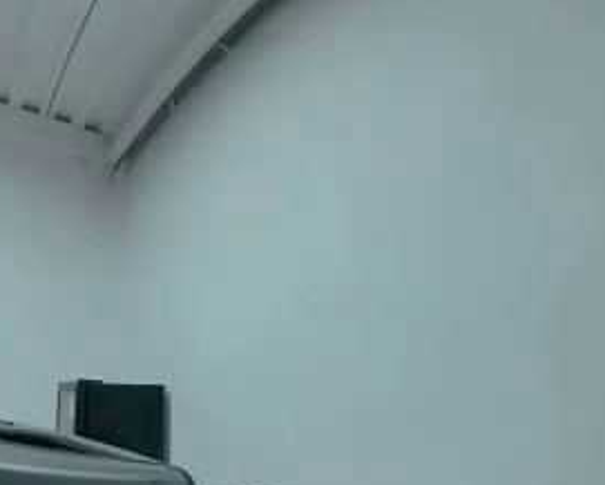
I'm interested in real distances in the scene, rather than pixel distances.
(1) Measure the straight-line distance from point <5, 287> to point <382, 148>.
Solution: 213.8 cm or so.
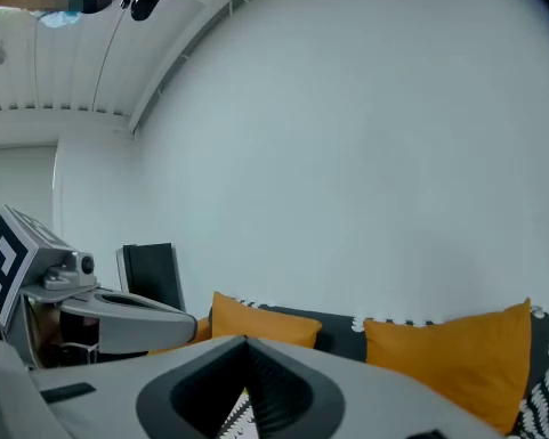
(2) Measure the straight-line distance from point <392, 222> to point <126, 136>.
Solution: 282.6 cm or so.
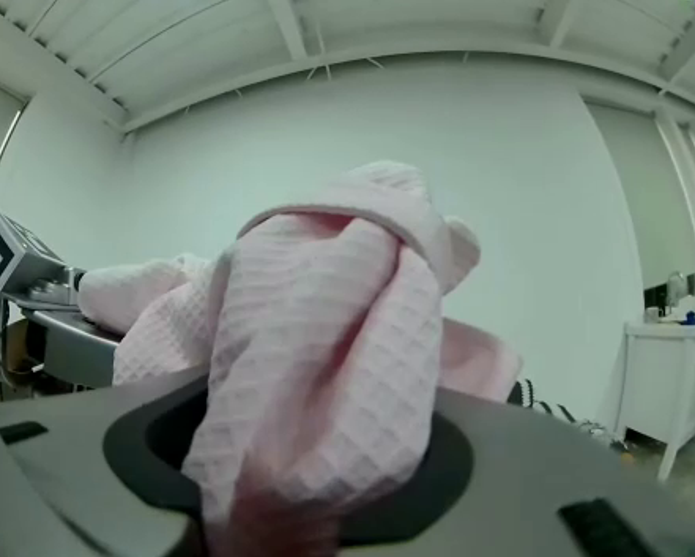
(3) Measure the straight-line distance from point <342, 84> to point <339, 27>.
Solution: 39.4 cm or so.
